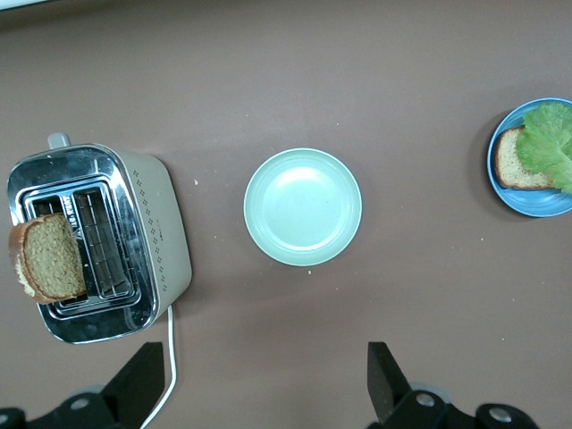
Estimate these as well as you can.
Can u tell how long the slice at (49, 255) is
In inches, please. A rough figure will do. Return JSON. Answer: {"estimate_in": 4}
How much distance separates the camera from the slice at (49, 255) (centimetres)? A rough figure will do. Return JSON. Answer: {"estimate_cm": 41}
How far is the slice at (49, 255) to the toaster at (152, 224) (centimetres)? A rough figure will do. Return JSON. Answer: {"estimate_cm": 12}
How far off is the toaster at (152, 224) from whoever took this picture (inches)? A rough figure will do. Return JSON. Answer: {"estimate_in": 18}
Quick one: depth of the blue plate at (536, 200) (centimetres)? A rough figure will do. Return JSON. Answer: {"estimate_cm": 60}
